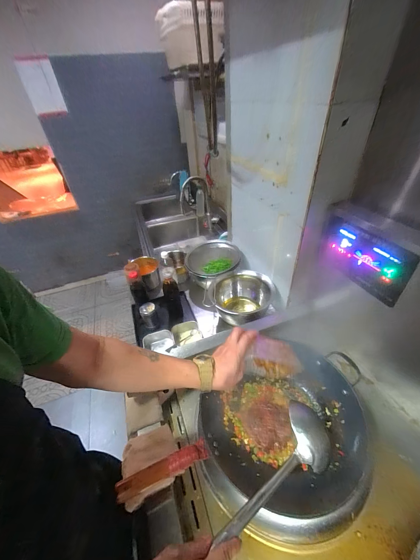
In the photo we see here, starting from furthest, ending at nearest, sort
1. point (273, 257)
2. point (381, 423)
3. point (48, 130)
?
point (48, 130)
point (273, 257)
point (381, 423)

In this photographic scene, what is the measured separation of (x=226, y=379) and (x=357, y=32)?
30.96 inches

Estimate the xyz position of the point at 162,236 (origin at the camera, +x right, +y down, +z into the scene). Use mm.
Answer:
(-420, -386, 2041)

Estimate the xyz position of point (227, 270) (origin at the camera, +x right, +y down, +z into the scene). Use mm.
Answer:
(78, -44, 1044)

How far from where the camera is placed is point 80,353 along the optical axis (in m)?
0.381

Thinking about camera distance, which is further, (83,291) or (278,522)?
(83,291)

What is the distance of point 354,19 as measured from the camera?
1.445 ft

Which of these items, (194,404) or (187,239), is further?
(187,239)

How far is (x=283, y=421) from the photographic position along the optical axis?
59.9 centimetres

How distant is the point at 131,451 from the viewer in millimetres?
557

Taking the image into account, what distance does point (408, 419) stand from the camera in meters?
0.609

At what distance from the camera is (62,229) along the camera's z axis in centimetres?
217.1

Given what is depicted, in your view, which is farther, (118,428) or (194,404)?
(118,428)

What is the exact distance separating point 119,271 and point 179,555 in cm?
228.7

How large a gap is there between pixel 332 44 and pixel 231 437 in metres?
0.904

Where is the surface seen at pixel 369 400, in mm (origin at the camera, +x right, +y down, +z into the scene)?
(465, 352, 666)

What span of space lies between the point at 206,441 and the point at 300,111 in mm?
1006

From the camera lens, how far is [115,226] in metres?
2.278

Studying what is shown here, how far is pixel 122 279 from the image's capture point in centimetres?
234.4

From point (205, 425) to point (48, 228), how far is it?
2.318 meters

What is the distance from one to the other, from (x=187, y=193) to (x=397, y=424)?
1842 mm

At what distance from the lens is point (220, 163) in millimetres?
1478

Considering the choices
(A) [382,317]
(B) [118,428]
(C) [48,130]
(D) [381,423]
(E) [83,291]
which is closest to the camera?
(D) [381,423]
